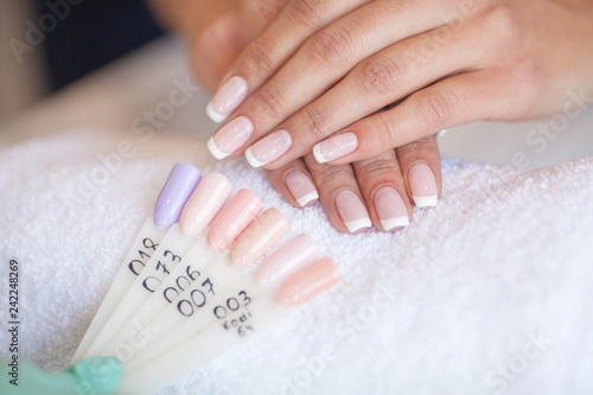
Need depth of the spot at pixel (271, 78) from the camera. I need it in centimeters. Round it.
Roughly 31 cm.
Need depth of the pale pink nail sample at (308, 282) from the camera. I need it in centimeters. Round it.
Roughly 25 cm.
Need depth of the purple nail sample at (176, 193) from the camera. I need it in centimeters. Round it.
Roughly 28 cm.
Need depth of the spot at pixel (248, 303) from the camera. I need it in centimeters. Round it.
Roughly 26 cm.
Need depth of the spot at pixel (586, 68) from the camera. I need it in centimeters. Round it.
Roughly 35 cm.
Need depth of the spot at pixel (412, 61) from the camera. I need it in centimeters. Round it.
Roughly 30 cm.
